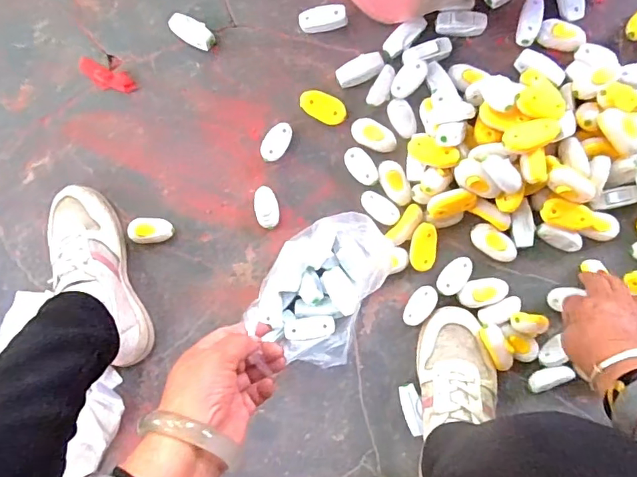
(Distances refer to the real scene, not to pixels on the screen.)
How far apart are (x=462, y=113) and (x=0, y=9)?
67.6 centimetres

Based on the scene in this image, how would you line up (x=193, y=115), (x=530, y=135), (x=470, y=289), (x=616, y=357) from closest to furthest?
(x=616, y=357) < (x=530, y=135) < (x=470, y=289) < (x=193, y=115)

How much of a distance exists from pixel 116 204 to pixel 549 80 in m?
0.582

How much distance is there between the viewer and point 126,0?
0.674m

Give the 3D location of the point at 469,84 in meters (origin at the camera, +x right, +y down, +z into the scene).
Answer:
(0.186, -0.189, 0.586)

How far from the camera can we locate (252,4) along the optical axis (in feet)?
2.153

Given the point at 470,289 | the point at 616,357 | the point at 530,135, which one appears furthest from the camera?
the point at 470,289

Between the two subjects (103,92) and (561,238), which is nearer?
(561,238)

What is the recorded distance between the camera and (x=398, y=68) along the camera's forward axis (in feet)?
1.988

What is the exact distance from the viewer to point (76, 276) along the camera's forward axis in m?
0.570

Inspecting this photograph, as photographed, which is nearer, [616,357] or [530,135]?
[616,357]

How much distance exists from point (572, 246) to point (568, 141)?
128mm

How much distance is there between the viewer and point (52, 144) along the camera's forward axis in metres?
0.667

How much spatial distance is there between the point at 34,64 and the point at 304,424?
0.624 metres

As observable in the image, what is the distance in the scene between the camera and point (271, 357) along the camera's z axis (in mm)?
397

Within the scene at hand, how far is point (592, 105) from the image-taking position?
0.568 meters

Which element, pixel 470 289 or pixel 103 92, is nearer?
pixel 470 289

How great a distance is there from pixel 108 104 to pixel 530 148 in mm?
546

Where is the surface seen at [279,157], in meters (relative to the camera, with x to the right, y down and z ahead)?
(-0.051, -0.106, 0.627)

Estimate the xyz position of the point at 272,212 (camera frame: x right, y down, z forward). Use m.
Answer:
(-0.059, -0.033, 0.620)

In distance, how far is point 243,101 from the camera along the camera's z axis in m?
0.648

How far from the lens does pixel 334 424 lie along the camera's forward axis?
621 mm

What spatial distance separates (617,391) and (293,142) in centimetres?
45.0
